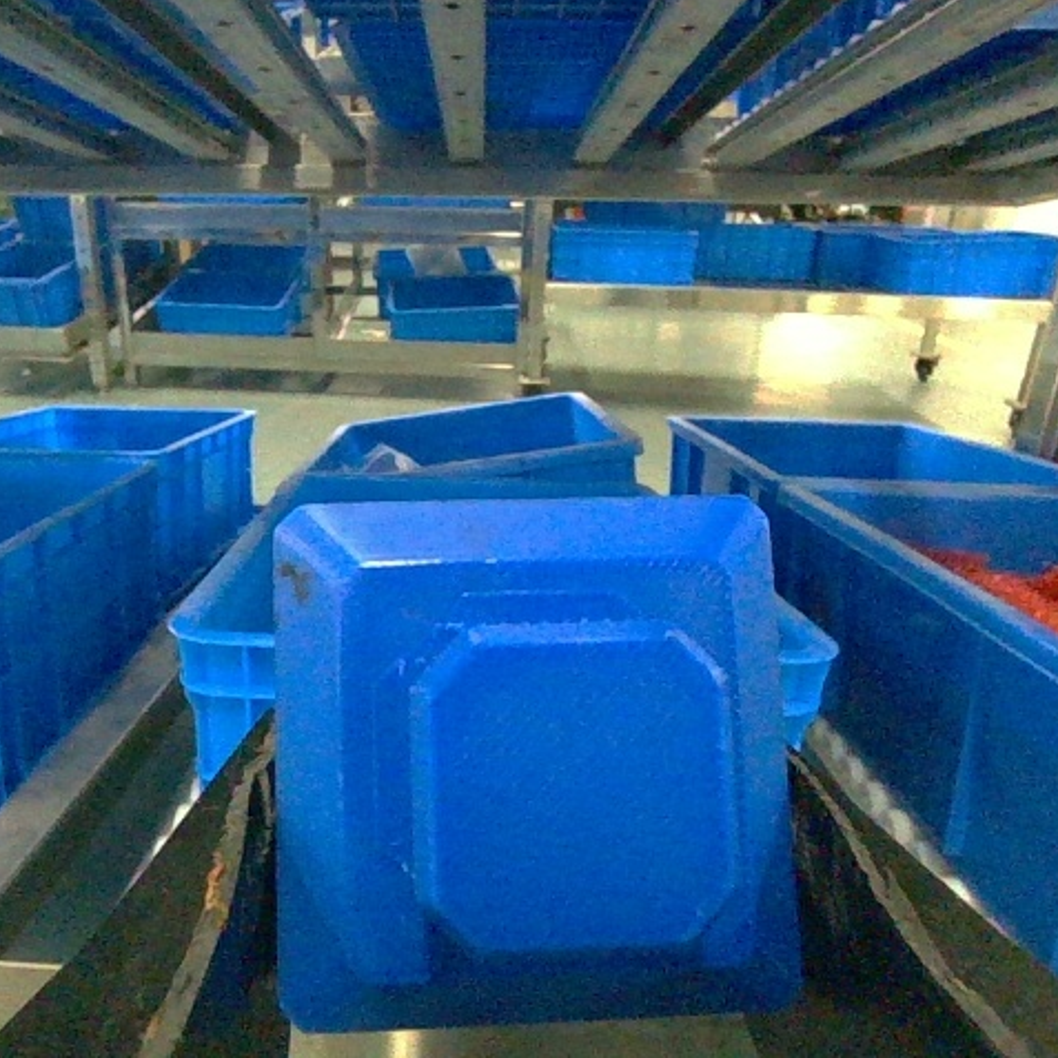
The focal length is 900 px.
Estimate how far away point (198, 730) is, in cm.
43.9
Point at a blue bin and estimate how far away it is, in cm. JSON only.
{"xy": [571, 648], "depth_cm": 6.5}
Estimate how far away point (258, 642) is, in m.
0.42
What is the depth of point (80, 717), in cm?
66.1
